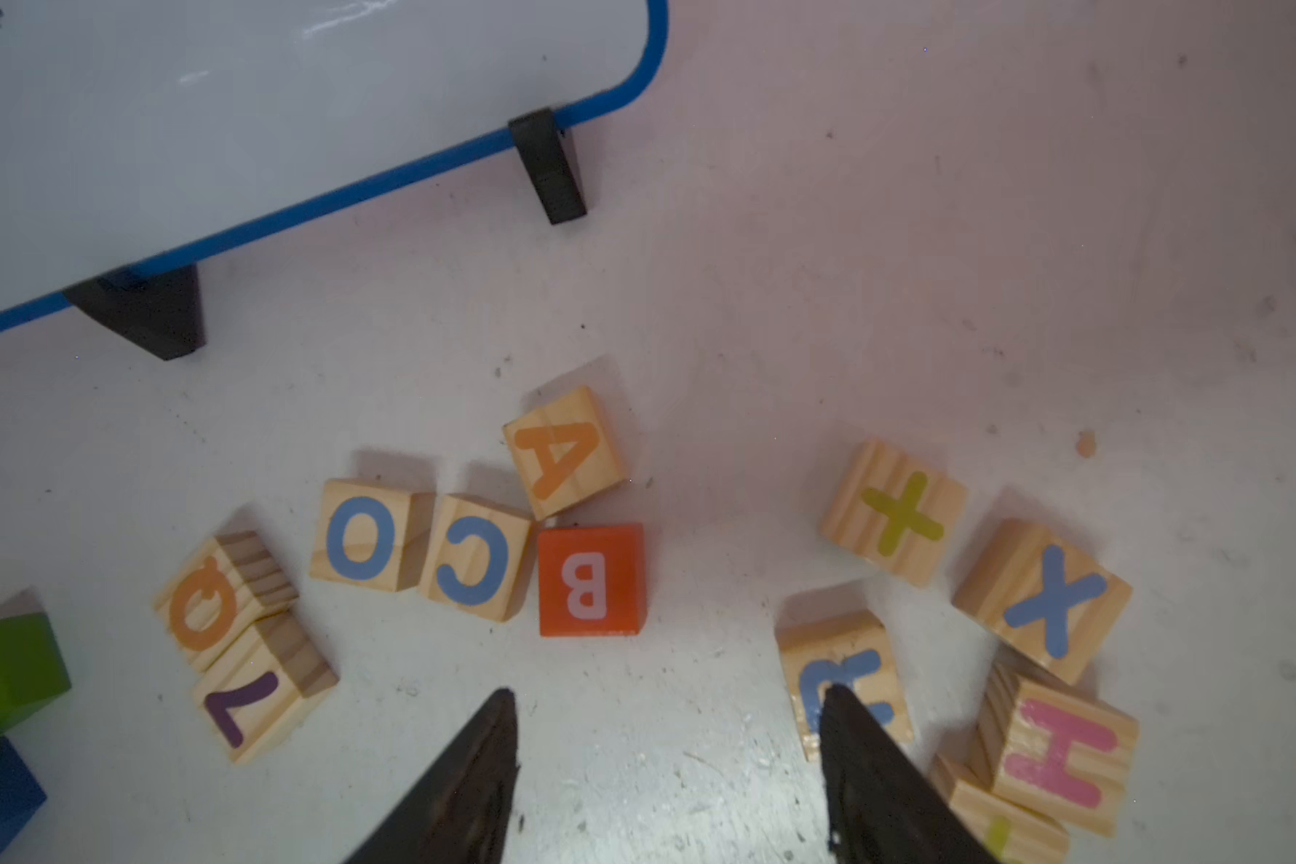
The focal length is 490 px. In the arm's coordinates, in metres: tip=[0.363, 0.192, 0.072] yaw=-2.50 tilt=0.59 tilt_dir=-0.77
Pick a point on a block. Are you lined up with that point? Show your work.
Block: pixel (562, 453)
Where the gripper would land: (702, 630)
Offset right in the picture: about -0.042 m
Offset up in the picture: about 0.052 m
Picture right, in the arm's axes = (cos(yaw), sin(yaw)) = (cos(-2.50), sin(-2.50)) = (-0.801, -0.598)
Picture up, in the arm's axes = (-sin(yaw), cos(yaw)) = (0.598, -0.801)
Move = offset right * picture right + offset up * picture up = -0.042 * (-0.801, -0.598) + 0.052 * (0.598, -0.801) = (0.065, -0.017) m
Target = tip + move = (0.363, 0.192) + (0.065, -0.017) = (0.428, 0.175) m
Length of the move = sqrt(0.065^2 + (-0.017)^2) = 0.067 m
Lined up (within 0.02 m)? 0.067 >= 0.02, so no
